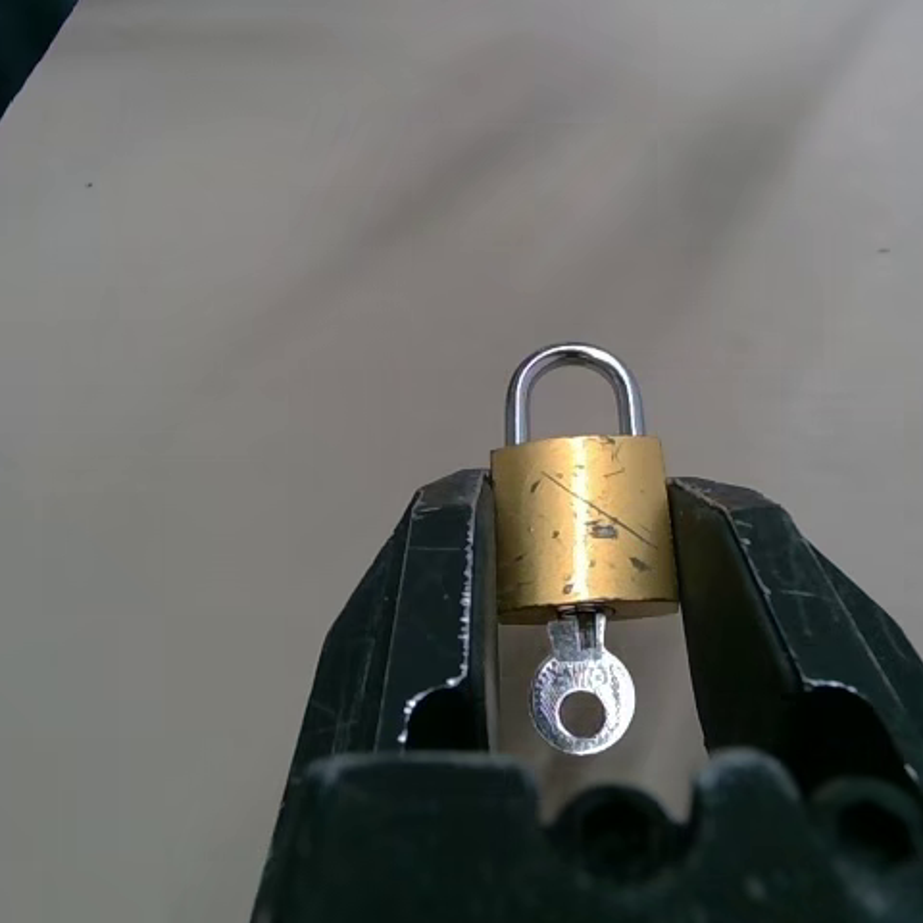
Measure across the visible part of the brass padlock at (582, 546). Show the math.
Physical size ≈ 6.1 cm
Endpoints: (564, 344), (601, 748)
Size in the image = √((601 - 564)² + (748 - 344)²) = 406 px
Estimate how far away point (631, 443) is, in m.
0.100
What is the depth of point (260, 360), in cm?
16.7
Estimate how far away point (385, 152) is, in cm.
20.5
